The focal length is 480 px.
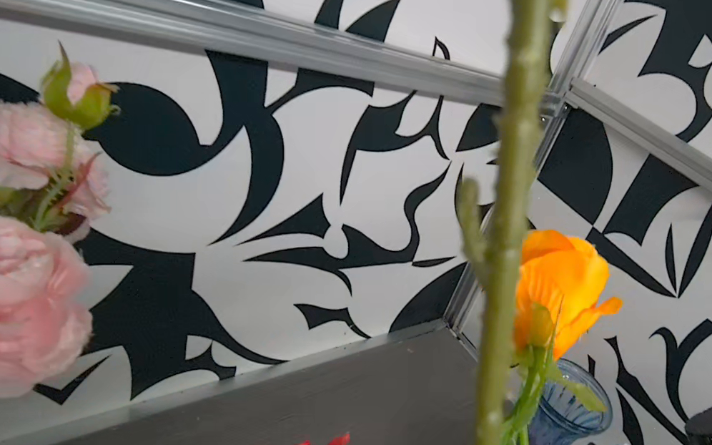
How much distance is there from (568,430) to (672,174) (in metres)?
0.376

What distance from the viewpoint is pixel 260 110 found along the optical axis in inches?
20.56

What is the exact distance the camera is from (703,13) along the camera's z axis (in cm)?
56.2

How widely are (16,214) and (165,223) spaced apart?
0.228 meters

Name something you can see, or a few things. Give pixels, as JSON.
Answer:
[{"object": "blue glass vase", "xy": [573, 412]}]

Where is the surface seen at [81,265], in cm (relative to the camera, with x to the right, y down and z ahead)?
(-12.6, 2.2, 26.8)

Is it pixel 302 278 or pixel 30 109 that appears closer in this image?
pixel 30 109

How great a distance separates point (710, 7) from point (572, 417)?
0.513 m

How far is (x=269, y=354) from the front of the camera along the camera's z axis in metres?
0.706

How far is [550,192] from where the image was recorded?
0.748 metres

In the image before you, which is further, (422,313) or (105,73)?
(422,313)

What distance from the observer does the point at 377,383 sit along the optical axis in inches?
28.18

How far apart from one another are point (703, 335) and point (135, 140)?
2.252 feet

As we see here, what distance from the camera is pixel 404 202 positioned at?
2.300 feet

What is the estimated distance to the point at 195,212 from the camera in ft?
1.796

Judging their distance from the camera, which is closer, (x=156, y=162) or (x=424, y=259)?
(x=156, y=162)

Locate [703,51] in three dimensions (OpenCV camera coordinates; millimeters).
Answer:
(448, -209, 561)

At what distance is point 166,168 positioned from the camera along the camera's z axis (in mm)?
508
